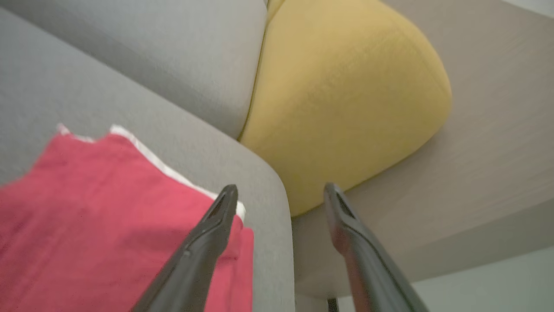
(1) Determine the additional camera distance of the beige wall panel near <497, 130> over point <394, 276>. Reply in plain English.
Solution: The front-to-back separation from point <394, 276> back to the beige wall panel near <497, 130> is 32.4 centimetres.
(2) Determine the additional camera distance of point <222, 86> over point <331, 122>. Reply in plain English.
Solution: The front-to-back separation from point <331, 122> back to point <222, 86> is 7.1 centimetres.
(3) Determine the additional camera distance of point <100, 93> over point <373, 283>. Reply in plain English.
Solution: The front-to-back separation from point <373, 283> back to point <100, 93> is 19.2 centimetres.
(4) Please tell me the depth of point <505, 107> as seen from the camera. Reply in plain English.
Solution: Looking through the camera, point <505, 107> is about 38.8 centimetres away.
(5) What is the distance between the camera and point <346, 179>? Reply in plain English.
Solution: The depth of point <346, 179> is 52.1 centimetres.
